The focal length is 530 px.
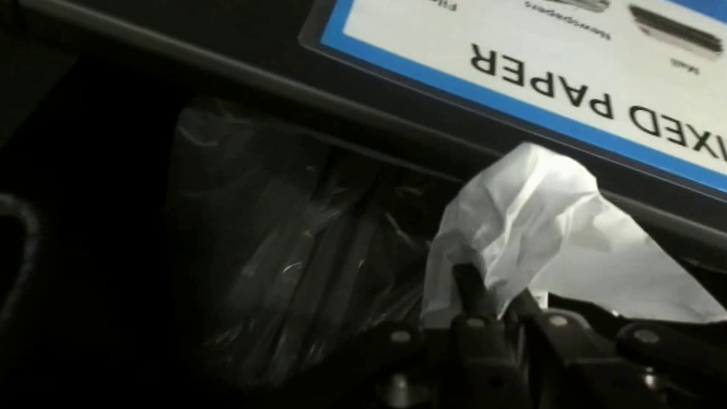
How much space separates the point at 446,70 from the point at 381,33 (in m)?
0.031

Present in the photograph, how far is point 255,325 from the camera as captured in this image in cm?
51.2

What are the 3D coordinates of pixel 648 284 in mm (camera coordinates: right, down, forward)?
(85, 24, 154)

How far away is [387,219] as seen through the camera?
2.046 feet

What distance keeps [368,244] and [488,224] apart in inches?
17.55

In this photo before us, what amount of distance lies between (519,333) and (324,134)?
0.108m

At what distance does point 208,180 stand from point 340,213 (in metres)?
0.325

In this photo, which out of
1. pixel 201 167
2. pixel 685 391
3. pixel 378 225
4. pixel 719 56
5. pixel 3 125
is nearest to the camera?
pixel 685 391

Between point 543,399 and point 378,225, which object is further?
point 378,225

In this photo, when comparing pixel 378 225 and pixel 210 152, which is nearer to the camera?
pixel 210 152

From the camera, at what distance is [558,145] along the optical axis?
0.211 metres

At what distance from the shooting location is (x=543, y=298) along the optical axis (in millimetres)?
149

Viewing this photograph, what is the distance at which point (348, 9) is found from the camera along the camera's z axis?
0.737 feet

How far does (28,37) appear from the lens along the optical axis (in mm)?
199

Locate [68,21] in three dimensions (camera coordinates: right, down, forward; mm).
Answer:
(-100, -62, 189)

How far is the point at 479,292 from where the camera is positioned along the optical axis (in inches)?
5.70

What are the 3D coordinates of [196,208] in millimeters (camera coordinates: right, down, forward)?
(-91, 2, 296)

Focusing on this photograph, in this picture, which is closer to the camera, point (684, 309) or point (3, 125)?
point (684, 309)

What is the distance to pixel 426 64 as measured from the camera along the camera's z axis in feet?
0.714

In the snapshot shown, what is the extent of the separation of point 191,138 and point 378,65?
10.3 cm

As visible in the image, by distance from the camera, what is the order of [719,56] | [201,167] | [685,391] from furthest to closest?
1. [719,56]
2. [201,167]
3. [685,391]

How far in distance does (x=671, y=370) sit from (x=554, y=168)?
0.065 meters

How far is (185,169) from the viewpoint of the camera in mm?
272
